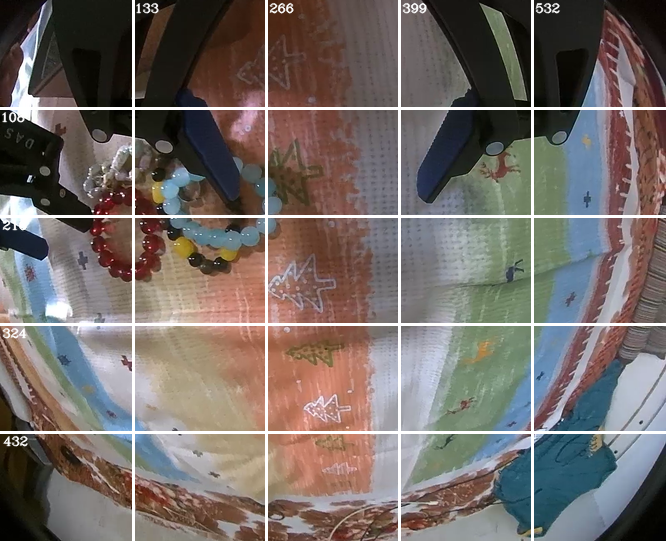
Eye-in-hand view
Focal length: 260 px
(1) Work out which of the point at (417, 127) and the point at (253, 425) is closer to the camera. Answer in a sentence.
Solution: In the depth comparison of the point at (417, 127) and the point at (253, 425), the closer one is the point at (417, 127).
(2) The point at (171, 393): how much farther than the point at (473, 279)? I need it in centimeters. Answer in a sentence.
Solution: The distance from the camera to the point at (171, 393) exceeds that to the point at (473, 279) by 4.8 cm.
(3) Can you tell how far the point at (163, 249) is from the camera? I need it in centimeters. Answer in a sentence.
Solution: The camera sees the point at (163, 249) at a depth of 14.9 cm.
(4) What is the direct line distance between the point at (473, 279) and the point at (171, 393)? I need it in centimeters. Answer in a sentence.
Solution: The actual distance between the point at (473, 279) and the point at (171, 393) is close to 27.9 cm.
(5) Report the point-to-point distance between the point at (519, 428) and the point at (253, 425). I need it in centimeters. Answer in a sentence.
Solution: As the crow flies, the point at (519, 428) to the point at (253, 425) is 42.4 cm.
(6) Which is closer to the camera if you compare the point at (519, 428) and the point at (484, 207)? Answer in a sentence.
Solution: Between the point at (519, 428) and the point at (484, 207), the one that comes first in depth is the point at (484, 207).
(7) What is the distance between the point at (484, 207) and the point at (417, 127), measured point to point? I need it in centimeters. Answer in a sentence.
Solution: The Euclidean distance from the point at (484, 207) to the point at (417, 127) measures 6.7 cm.
